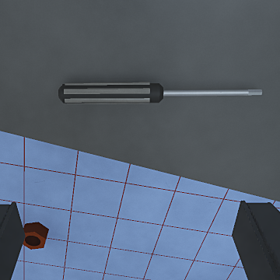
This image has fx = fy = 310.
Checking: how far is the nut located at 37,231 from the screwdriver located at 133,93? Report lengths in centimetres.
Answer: 18.5
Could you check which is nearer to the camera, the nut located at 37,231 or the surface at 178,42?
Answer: surface at 178,42
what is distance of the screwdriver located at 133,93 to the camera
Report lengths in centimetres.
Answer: 22.0
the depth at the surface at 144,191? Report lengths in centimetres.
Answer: 29.4
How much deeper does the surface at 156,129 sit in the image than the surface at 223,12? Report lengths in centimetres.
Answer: 4.8
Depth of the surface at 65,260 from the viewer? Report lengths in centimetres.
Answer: 35.1
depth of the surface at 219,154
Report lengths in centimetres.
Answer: 26.8
